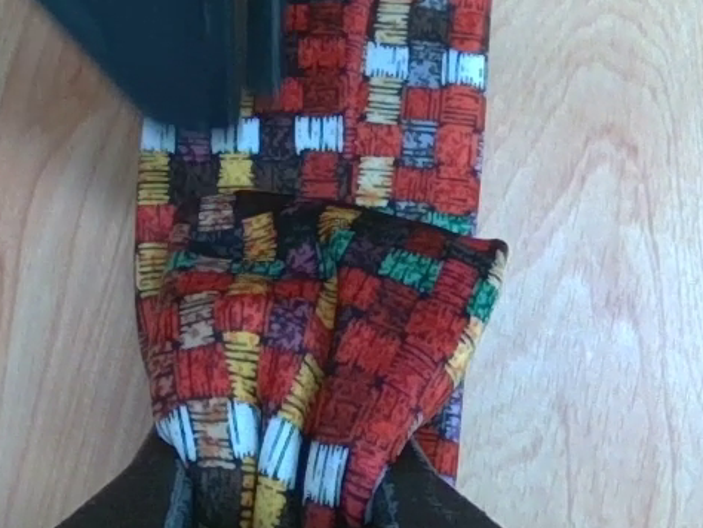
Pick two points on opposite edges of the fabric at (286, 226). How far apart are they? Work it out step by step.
True span ≈ 4.9 cm
Endpoints: (138, 225), (473, 228)
Span in the image = √((473 - 138)² + (228 - 225)²) = 335 px
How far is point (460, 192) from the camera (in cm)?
14.0
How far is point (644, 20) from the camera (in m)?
0.171
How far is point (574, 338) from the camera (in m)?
0.161
